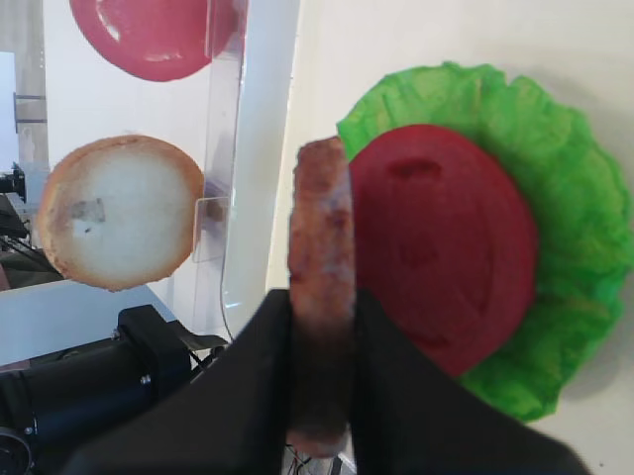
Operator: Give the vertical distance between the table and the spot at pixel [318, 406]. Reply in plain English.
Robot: It's 94 mm up.
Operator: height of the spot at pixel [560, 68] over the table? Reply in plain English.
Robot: Its height is 0 mm.
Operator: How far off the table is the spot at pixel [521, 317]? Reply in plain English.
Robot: Its height is 26 mm.
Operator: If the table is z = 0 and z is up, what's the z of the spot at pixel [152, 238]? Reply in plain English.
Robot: It's 44 mm up.
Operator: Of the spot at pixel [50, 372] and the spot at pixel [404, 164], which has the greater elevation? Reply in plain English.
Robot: It's the spot at pixel [50, 372].
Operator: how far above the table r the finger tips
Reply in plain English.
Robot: The tips are 80 mm up.
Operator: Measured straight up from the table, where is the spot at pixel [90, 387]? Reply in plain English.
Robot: Its height is 58 mm.
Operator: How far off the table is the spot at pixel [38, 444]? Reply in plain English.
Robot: It's 101 mm up.
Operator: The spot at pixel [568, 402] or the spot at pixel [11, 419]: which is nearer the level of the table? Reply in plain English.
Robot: The spot at pixel [568, 402] is lower.
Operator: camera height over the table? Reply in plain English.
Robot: It's 156 mm up.
